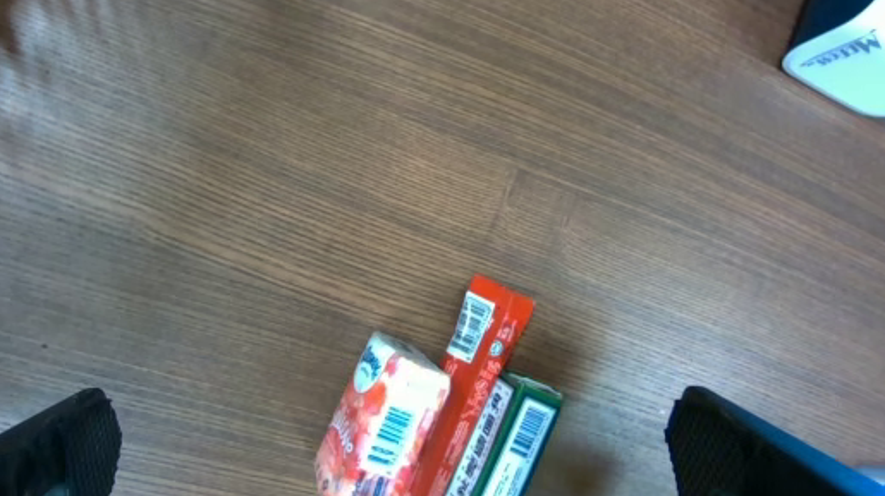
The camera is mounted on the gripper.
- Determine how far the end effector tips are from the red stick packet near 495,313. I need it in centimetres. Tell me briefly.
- Estimated at 19.3 cm.
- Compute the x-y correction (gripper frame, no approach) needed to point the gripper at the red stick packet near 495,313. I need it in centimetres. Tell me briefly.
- Move 5.0 cm to the right and 9.3 cm down.
